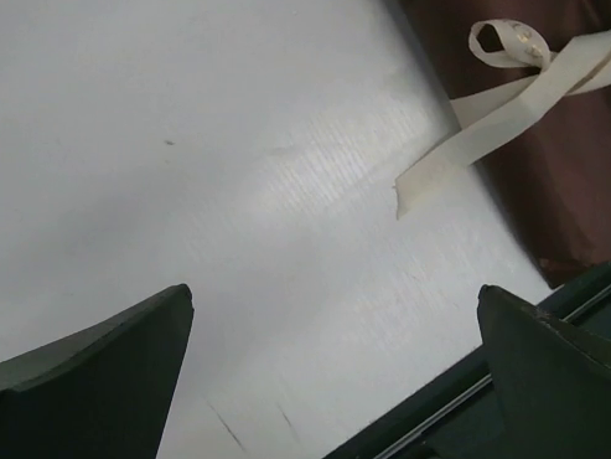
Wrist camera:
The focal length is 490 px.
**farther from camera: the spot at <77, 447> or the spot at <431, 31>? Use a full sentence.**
Checking the spot at <77, 447> against the spot at <431, 31>, the farther from the camera turns out to be the spot at <431, 31>.

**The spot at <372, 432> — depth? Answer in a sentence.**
The camera's distance to the spot at <372, 432> comes out to 391 millimetres.

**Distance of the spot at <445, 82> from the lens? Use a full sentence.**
The camera sees the spot at <445, 82> at a depth of 356 millimetres.

